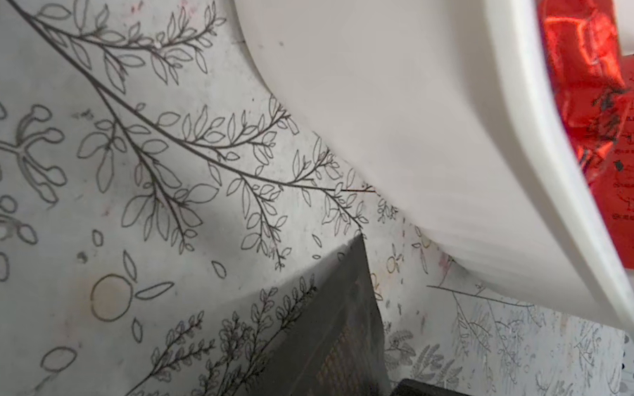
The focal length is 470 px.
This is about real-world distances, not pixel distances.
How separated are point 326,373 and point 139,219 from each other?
0.067 meters

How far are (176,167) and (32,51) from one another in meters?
0.036

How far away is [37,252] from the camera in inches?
3.07

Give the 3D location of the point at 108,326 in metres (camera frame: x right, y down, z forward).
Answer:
(-0.042, 0.024, 0.090)

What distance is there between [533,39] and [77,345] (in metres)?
0.088

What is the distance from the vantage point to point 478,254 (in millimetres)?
172

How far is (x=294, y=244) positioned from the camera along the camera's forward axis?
0.133 m

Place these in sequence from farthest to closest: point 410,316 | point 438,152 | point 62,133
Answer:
point 410,316 → point 438,152 → point 62,133

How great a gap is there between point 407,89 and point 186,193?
50 millimetres

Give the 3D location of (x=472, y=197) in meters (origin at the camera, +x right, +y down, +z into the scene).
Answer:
(0.036, 0.000, 0.120)

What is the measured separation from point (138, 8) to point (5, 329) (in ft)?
0.202

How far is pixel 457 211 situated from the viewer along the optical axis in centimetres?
13.5

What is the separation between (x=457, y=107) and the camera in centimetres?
8.3

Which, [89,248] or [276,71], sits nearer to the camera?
[89,248]

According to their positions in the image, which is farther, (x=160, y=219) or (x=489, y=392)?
(x=489, y=392)

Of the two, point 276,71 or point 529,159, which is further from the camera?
point 276,71

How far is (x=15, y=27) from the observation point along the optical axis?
0.238 feet

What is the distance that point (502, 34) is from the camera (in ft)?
0.212

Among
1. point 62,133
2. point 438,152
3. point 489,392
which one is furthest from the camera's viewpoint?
point 489,392

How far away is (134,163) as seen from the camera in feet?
0.302

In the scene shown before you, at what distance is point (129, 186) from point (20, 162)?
0.021 m

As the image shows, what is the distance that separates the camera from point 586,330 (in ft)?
1.463

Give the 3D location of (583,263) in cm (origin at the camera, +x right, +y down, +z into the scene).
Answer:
(6.1, 1.4, 12.1)
